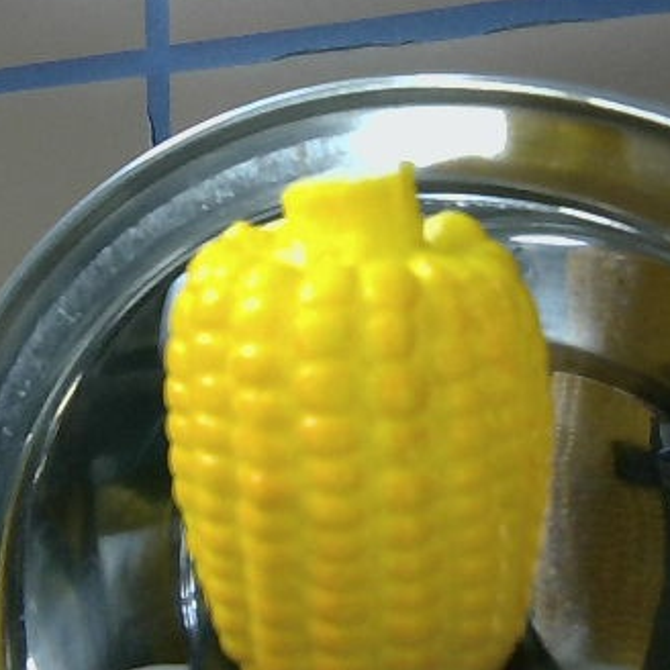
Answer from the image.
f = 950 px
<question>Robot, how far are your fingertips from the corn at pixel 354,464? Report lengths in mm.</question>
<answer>54 mm</answer>
